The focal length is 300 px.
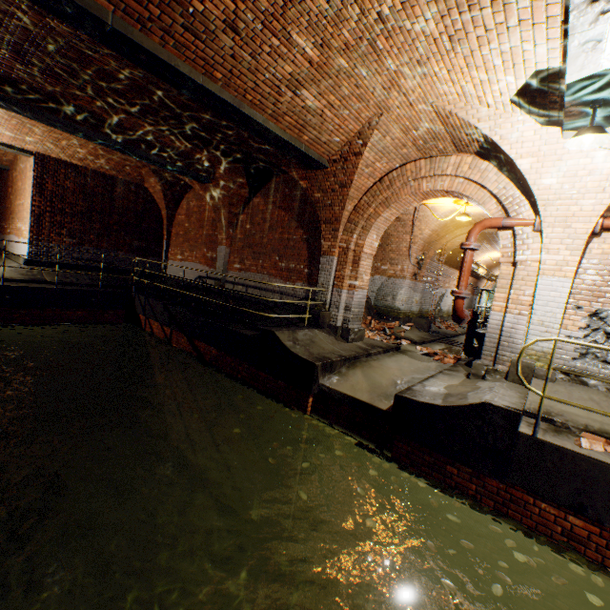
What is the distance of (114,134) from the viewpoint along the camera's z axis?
8000 millimetres

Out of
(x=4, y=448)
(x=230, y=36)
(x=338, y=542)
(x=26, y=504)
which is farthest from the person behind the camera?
(x=4, y=448)

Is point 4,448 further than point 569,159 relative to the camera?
Yes

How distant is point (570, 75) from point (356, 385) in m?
5.38

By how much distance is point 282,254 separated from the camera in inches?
391

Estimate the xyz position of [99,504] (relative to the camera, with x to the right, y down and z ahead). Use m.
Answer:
(-5.35, 5.20, 7.94)

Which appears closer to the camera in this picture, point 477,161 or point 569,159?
point 569,159

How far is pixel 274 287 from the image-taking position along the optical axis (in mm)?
10117

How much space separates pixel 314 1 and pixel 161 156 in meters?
7.12

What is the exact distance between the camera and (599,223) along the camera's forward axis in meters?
5.05

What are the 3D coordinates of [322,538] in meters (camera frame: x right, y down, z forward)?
(0.36, 4.77, 6.22)

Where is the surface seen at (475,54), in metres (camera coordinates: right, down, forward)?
(2.13, -3.13, 3.82)

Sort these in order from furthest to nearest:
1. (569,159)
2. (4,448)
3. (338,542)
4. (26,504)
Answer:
(4,448), (26,504), (338,542), (569,159)

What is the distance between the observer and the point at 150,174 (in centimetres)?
1222

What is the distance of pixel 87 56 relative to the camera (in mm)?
5246

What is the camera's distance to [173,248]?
14.4 metres

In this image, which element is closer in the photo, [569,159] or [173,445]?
[569,159]

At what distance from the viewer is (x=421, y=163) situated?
704cm

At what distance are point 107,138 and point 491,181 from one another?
940cm

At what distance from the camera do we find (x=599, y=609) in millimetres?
3541

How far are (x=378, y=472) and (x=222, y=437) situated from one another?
4374 mm

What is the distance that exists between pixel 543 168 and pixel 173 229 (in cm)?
1384

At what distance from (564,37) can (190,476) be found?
36.4ft
